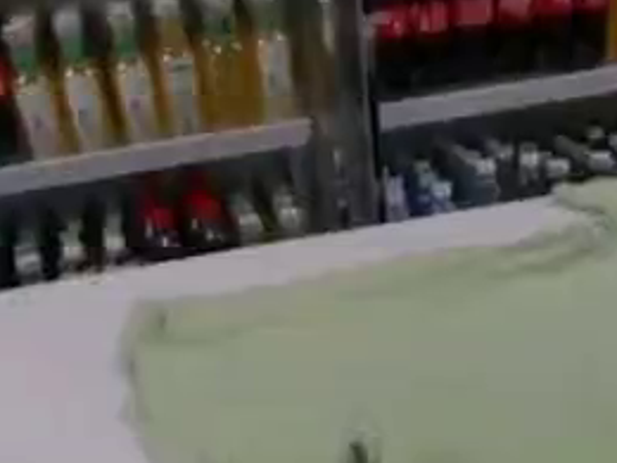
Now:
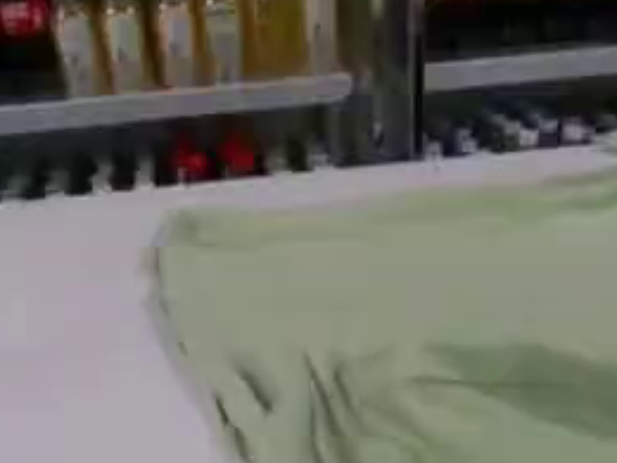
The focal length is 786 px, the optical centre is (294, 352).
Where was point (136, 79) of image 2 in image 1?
[98, 138]
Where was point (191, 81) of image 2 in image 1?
[152, 136]
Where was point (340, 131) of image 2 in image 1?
[303, 170]
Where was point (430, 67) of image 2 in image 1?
[385, 107]
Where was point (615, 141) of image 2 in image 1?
[565, 192]
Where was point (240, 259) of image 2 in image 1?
[210, 349]
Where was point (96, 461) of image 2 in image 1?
out of view
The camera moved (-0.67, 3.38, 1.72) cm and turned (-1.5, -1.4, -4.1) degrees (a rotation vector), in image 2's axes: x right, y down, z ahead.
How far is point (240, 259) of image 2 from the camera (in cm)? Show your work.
Match in image 1: (210, 349)
Lens distortion: small
Corrected for the turn = (210, 349) rotated by (1.5, 1.4, 4.1) degrees = (230, 323)
Disparity in y = 323 − 259 = 64 px
Pixels from centre = 323 − 352 = -29 px
Depth = (focal length × move down − pixels from centre × move ahead) ÷ disparity = (786 × 3.38 − (-29) × 1.72) ÷ 64 = (2656.68 − (-49.88)) ÷ 64 = 2706.56 ÷ 64 = 42.3 cm
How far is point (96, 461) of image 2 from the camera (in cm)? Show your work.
Match in image 1: out of view, so can't triangulate
Depth ≈ 28.1 cm
